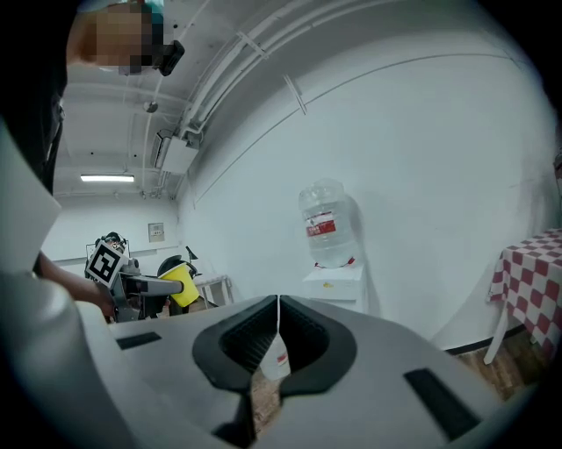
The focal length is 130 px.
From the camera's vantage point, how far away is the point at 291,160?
3.193ft

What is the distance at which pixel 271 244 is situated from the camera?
1142mm

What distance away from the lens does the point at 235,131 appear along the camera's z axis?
1381 millimetres

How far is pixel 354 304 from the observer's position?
51.8cm

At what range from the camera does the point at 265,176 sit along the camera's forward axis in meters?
1.139

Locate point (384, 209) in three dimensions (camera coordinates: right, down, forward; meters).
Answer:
(0.578, -0.101, 0.635)

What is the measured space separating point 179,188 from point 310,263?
11.320 feet

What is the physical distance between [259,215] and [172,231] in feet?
10.201

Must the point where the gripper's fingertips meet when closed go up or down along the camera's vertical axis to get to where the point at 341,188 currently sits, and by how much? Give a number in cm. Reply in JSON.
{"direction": "up", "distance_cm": 25.4}

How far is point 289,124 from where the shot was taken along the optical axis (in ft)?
3.139

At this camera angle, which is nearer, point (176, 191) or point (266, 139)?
point (266, 139)

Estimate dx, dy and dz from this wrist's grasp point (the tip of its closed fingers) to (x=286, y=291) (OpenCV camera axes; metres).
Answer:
(0.052, 0.508, 0.976)

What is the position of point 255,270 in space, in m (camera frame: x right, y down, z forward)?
(-0.257, 0.439, 1.285)

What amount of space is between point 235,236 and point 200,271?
4.788ft

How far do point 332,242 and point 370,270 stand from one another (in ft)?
1.162

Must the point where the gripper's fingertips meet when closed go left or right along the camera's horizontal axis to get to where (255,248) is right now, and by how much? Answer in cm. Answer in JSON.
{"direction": "left", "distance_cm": 24.1}

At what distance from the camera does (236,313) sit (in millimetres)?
73

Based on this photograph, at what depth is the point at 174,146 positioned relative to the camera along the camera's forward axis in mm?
1431

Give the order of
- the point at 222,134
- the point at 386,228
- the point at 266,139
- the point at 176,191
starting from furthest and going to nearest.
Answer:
the point at 176,191 > the point at 222,134 > the point at 266,139 > the point at 386,228

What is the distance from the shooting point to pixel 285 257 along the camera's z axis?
1.066 meters

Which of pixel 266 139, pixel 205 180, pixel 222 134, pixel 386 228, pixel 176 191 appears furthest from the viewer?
pixel 176 191

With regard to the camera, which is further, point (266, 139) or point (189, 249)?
point (189, 249)

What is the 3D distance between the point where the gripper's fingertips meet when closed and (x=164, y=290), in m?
0.196

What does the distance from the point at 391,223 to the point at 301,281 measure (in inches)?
29.03

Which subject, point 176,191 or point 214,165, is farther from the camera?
point 176,191

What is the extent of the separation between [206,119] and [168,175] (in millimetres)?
1738

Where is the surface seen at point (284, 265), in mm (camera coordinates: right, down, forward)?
(21, 320, 1080)
